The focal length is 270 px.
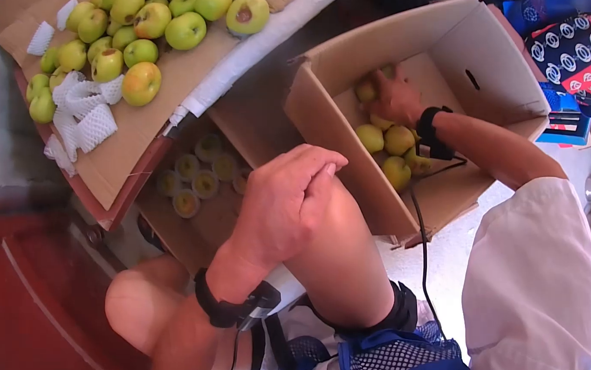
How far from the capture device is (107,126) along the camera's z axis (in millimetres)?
335

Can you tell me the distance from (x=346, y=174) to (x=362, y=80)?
10.98 inches

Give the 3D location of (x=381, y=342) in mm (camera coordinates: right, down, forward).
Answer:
(102, 187, 264)

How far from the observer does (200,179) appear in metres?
0.726

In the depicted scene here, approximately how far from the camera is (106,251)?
2.141 feet

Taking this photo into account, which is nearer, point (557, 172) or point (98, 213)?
point (557, 172)

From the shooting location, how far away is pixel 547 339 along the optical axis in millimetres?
86

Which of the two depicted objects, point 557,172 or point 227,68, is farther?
point 227,68

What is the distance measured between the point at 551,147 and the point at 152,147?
1.655 meters

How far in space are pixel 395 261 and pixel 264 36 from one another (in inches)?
28.71

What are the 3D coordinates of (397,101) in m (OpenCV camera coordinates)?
(0.171, -0.147, 0.416)

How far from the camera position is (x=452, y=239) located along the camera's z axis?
784mm

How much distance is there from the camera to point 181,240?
71.6 cm

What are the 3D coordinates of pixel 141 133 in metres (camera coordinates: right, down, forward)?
(-0.246, -0.087, 0.366)

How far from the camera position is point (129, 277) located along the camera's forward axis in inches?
12.20

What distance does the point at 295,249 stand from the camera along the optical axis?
0.787 ft

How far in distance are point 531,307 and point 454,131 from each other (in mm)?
278

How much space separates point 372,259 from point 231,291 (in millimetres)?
168

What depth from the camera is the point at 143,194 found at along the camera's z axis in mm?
703

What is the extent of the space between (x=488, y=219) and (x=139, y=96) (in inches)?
19.93
